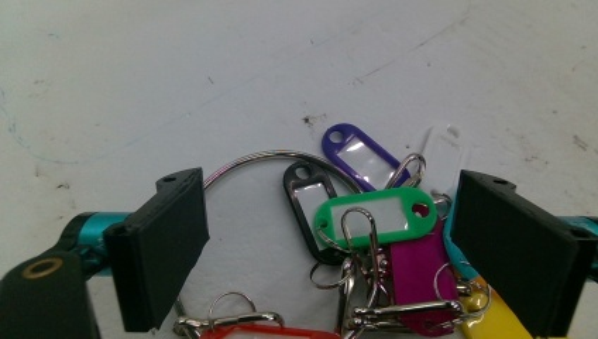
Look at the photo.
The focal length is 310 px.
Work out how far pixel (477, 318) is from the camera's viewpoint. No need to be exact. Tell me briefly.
Close to 111mm.
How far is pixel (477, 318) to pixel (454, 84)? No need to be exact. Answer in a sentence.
They're about 124mm apart.
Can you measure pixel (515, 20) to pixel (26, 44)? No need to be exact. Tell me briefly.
303mm or so.
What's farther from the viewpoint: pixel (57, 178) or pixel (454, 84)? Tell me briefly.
Pixel (454, 84).
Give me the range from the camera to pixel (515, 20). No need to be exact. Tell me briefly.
206mm from the camera.
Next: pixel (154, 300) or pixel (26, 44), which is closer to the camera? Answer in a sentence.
The closer one is pixel (154, 300).
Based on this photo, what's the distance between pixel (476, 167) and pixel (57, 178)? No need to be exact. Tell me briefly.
194mm or so.
